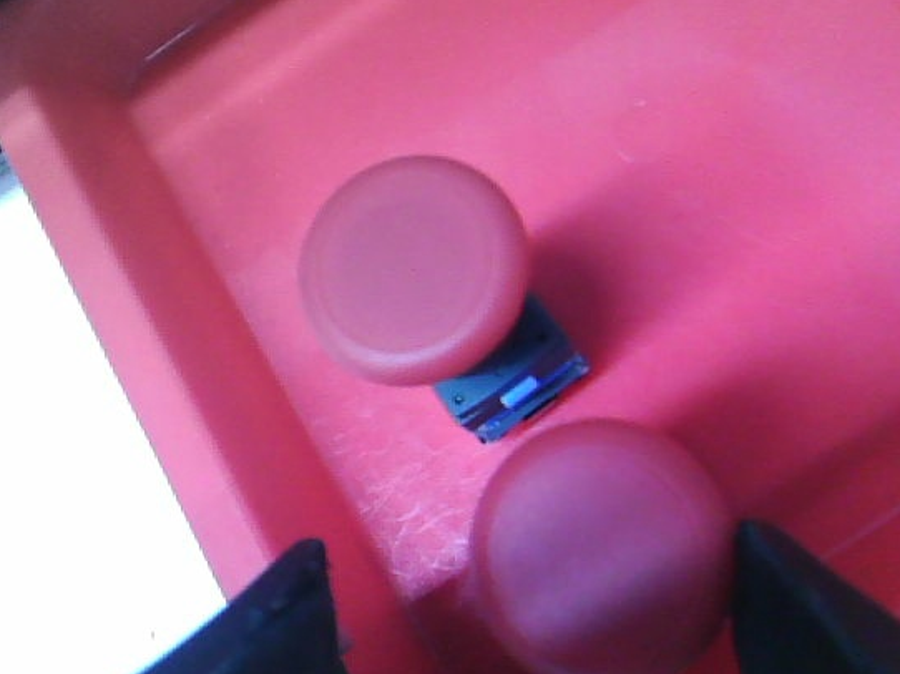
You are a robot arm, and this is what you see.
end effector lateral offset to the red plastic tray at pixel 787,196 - Right: 0.060 m.
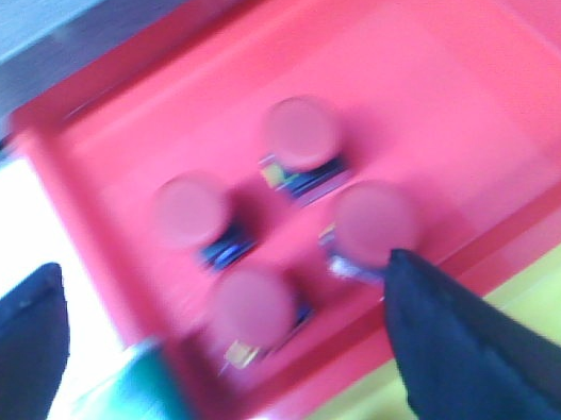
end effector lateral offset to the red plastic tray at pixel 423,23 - Right: 0.124 m.
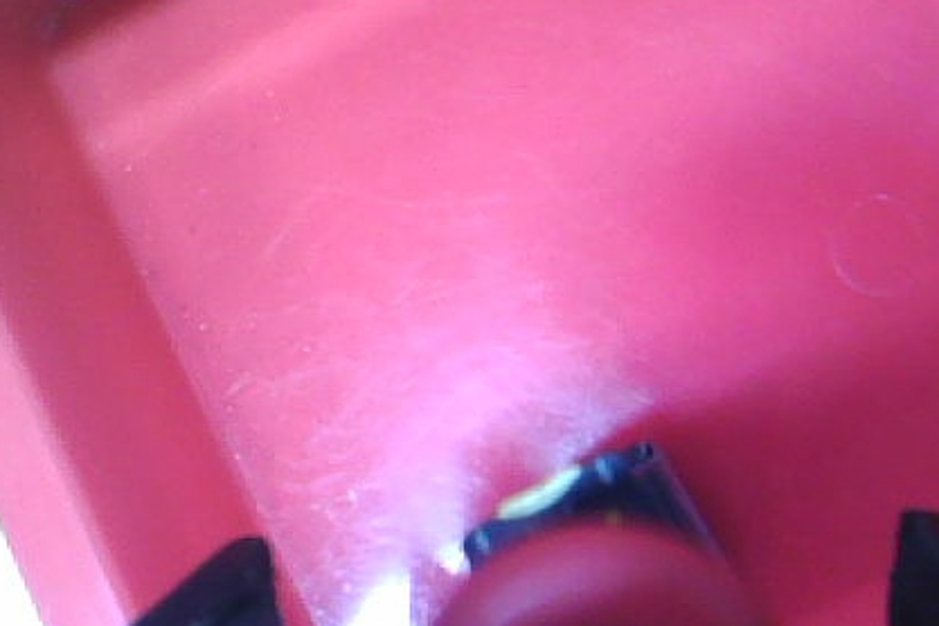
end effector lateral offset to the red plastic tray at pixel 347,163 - Left: 0.043 m.
